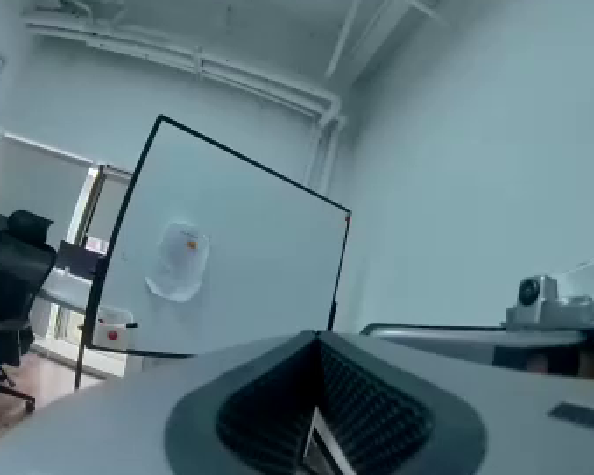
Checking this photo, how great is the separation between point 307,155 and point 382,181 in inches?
34.25

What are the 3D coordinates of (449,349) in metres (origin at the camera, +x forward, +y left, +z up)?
(0.097, -0.062, -0.048)

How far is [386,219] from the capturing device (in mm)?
1708

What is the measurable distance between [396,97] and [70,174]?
302.4cm

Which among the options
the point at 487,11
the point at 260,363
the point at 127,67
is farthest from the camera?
the point at 127,67

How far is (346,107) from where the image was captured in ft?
8.12

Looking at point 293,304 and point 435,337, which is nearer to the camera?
point 435,337

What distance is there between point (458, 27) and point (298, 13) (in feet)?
4.83

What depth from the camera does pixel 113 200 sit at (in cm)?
219.2

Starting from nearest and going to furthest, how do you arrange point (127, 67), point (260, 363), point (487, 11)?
point (260, 363), point (487, 11), point (127, 67)

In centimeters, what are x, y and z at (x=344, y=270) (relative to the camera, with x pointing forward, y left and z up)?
(209.2, -37.5, -27.0)

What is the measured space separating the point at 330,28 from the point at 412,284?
2401 millimetres

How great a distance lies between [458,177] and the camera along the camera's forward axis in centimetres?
117.5

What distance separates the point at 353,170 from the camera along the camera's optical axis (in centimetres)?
237.5

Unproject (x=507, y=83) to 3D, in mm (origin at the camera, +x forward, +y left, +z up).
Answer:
(913, -1012, 714)

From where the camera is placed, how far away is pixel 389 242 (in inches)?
63.94

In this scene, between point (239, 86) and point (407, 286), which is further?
point (239, 86)

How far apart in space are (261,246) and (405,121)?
4.569 feet

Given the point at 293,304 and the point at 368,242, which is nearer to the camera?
the point at 293,304

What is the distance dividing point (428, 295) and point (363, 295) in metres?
0.57

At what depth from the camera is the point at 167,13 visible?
1.95 m

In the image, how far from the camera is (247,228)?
116.8cm

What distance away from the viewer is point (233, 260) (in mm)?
1131
